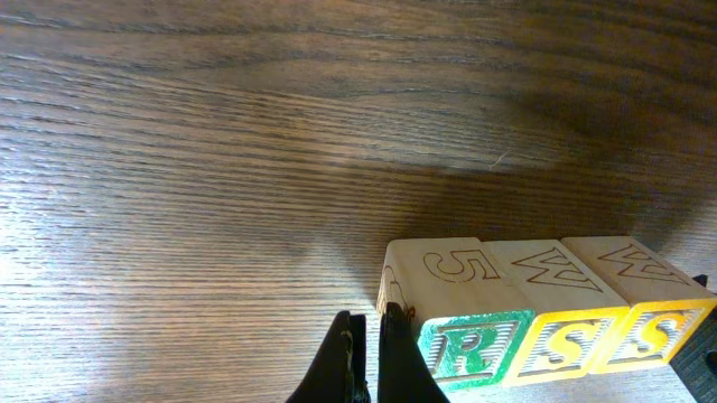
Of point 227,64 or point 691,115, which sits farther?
point 691,115

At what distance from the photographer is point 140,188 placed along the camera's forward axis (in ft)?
0.282

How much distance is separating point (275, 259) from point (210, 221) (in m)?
0.021

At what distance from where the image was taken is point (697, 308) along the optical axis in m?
0.104

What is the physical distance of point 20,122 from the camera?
0.074 meters

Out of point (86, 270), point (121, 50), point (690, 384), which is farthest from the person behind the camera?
point (690, 384)

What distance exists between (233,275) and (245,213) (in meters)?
0.021

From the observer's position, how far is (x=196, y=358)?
0.117 m

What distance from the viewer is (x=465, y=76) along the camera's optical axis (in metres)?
0.089

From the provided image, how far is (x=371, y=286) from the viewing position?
11.6 centimetres

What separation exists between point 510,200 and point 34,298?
0.135 meters

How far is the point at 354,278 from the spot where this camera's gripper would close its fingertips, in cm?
2.1

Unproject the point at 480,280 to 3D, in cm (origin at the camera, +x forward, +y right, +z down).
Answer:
(9.6, 3.2, 2.1)

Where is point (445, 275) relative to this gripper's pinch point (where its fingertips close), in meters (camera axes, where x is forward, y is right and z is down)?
(0.001, 0.024, -0.014)

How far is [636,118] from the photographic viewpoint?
10.5 centimetres

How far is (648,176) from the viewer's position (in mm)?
117

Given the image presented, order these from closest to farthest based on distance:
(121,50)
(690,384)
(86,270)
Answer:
(121,50) < (86,270) < (690,384)

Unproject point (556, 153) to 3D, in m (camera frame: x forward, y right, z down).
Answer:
(0.105, 0.057, -0.014)

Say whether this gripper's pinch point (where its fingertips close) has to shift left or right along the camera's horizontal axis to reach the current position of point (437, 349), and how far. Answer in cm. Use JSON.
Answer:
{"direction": "right", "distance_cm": 2.0}

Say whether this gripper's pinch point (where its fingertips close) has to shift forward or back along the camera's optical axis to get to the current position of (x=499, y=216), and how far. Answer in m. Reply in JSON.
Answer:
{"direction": "forward", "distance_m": 0.017}

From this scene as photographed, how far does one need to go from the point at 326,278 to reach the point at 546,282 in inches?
2.47

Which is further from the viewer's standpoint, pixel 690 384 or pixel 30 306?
pixel 690 384

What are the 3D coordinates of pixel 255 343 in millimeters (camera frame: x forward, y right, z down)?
(118, -34, 46)

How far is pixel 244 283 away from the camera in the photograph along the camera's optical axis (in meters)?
0.106

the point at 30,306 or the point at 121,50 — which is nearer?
the point at 121,50

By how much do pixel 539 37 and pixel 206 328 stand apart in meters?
0.122

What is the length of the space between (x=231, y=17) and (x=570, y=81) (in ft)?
0.277
